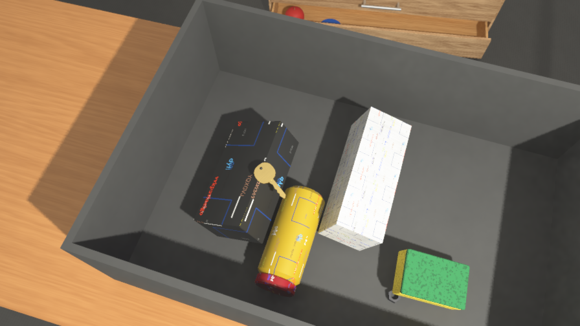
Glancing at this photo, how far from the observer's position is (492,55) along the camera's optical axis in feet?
5.997

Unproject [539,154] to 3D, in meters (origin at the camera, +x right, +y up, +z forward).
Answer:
(0.400, 0.013, 0.749)

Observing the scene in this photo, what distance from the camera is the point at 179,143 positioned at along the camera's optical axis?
2.454 feet

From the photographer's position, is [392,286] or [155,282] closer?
[155,282]

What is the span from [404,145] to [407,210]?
10.2cm

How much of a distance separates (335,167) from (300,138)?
0.255 feet

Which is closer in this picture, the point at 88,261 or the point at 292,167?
the point at 88,261

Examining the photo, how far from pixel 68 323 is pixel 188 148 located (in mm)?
308

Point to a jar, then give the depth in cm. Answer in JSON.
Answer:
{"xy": [290, 241], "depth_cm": 63.2}

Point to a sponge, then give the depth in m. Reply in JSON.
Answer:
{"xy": [431, 279], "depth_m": 0.621}

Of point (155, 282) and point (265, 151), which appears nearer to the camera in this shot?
point (155, 282)

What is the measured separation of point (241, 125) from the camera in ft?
2.348

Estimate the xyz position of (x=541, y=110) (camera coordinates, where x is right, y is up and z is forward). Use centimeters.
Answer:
(35.4, 7.4, 65.7)

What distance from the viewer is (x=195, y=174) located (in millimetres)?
745

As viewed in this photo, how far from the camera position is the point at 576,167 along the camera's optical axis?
671 mm

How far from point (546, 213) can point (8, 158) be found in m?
0.856

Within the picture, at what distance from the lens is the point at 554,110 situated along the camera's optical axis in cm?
64.9

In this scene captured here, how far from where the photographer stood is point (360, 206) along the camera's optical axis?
63.2 cm

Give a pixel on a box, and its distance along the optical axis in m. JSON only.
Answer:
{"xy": [366, 180], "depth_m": 0.647}

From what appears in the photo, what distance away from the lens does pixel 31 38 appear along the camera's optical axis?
34.47 inches

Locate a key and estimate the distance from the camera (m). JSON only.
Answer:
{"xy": [267, 176], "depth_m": 0.636}
